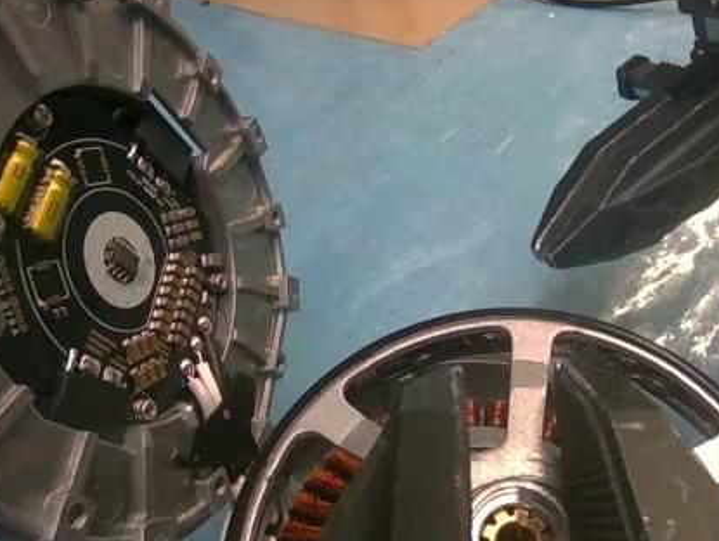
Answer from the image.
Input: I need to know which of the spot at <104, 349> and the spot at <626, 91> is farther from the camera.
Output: The spot at <626, 91>
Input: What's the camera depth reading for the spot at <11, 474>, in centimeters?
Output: About 8.3 cm
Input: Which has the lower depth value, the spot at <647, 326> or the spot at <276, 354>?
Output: The spot at <276, 354>
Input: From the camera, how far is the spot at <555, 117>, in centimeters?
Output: About 30.6 cm
